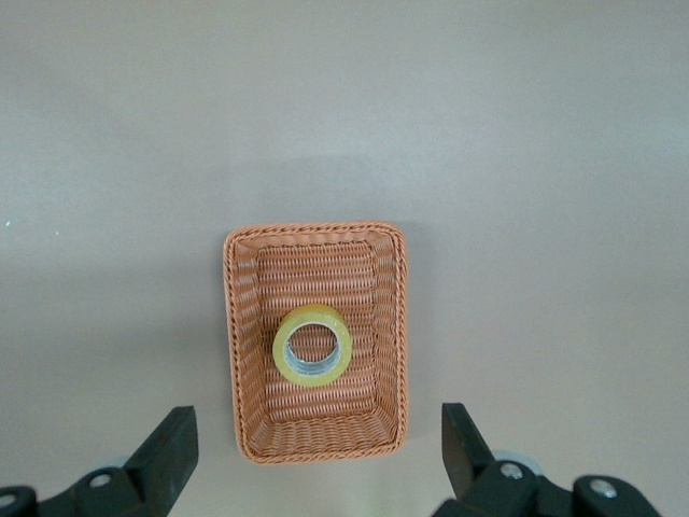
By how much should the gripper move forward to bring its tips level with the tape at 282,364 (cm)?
~40.8 cm
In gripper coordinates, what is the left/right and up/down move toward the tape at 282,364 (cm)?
7.6 cm to the left, 13.4 cm down
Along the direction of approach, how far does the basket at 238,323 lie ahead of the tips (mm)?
~396 mm
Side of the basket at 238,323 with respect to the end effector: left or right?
left
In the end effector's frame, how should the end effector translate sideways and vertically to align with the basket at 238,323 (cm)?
13.3 cm to the left, 7.2 cm down
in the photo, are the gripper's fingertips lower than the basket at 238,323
yes
